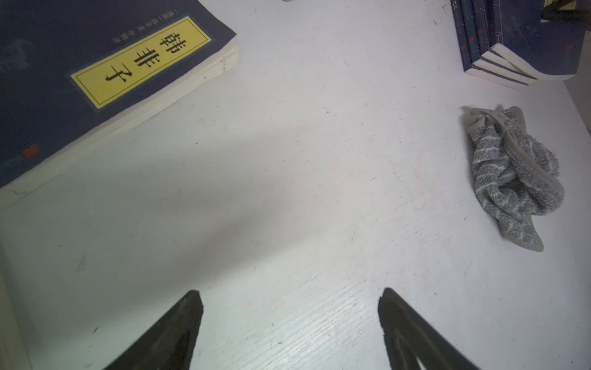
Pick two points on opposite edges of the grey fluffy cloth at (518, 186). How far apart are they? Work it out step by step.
Actual size ≈ 17.9 cm
Opposite edges: (507, 109), (527, 248)
Size in pixels = √((527 - 507)² + (248 - 109)²) = 140 px
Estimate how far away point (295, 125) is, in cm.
19.8
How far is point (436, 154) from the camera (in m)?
0.250
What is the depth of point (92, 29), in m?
0.148
